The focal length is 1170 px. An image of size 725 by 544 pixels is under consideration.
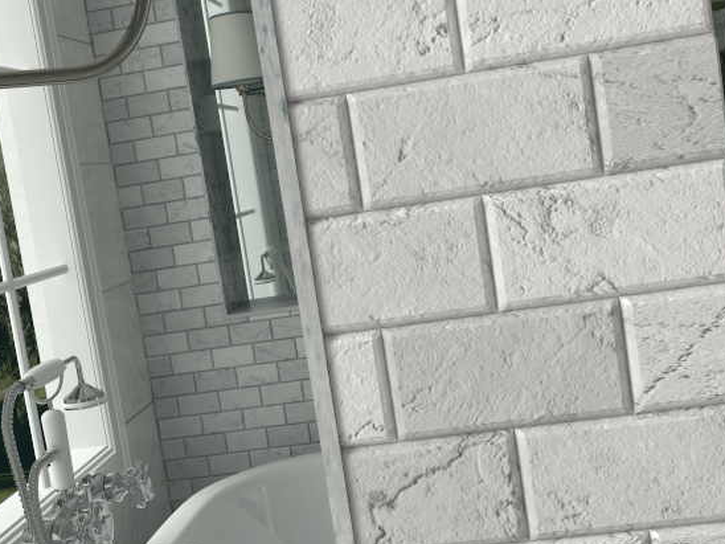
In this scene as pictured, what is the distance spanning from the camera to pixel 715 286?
25.6 inches

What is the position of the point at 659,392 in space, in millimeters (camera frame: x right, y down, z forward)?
(164, 67, 657)

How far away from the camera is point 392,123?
2.14ft

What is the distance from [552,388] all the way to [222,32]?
1.18ft

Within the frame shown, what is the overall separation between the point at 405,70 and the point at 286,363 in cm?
29

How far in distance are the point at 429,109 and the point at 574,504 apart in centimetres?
24

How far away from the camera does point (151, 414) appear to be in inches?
34.4

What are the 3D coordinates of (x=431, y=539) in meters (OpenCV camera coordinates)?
(0.04, 0.15, 0.68)

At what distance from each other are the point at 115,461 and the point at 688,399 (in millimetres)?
436

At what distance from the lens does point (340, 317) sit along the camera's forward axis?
0.67 m

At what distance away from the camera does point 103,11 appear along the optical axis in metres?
0.84

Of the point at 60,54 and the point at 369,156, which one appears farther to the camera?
the point at 60,54

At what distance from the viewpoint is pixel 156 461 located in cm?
88

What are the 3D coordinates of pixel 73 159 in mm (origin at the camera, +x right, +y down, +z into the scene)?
(-214, -83, 858)

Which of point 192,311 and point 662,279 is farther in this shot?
point 192,311

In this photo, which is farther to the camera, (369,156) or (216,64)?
(216,64)

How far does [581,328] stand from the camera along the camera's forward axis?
66cm

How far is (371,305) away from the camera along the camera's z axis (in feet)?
2.18

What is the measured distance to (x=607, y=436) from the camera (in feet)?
2.17

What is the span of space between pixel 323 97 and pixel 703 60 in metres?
0.20

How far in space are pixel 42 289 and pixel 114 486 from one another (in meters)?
0.16
